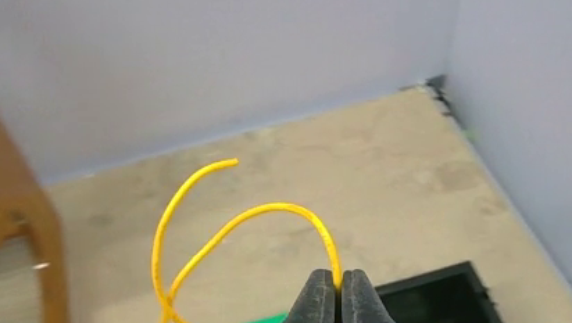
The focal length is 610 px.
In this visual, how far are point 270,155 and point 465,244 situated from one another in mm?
239

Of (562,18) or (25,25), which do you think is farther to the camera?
(25,25)

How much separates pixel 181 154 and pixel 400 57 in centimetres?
27.9

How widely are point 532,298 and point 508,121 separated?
0.205 metres

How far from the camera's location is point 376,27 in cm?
68.0

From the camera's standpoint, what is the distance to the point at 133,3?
0.581 meters

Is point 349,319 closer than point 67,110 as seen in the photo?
Yes

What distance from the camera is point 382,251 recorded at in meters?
0.584

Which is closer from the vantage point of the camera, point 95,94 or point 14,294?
point 14,294

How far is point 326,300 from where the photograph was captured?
11.7 cm

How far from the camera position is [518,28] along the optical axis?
58.8 centimetres

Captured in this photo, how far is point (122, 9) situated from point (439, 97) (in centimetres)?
38.5

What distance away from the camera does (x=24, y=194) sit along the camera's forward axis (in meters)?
0.547

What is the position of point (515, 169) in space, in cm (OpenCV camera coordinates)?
(25.4, 0.9, 64.8)

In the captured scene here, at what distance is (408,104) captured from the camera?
727 mm

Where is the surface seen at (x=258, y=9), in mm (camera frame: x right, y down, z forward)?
(-25, -150, 622)

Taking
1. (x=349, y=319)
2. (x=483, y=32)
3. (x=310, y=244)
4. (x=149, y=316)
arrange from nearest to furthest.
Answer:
(x=349, y=319) < (x=149, y=316) < (x=310, y=244) < (x=483, y=32)

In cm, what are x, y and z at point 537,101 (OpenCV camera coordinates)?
(25.0, -5.9, 58.3)

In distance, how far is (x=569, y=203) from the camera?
565 mm

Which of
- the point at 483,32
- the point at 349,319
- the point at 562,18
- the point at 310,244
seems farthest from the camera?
the point at 483,32

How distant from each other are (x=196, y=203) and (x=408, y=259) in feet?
0.761

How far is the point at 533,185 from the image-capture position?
24.46 inches

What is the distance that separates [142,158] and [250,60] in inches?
6.59
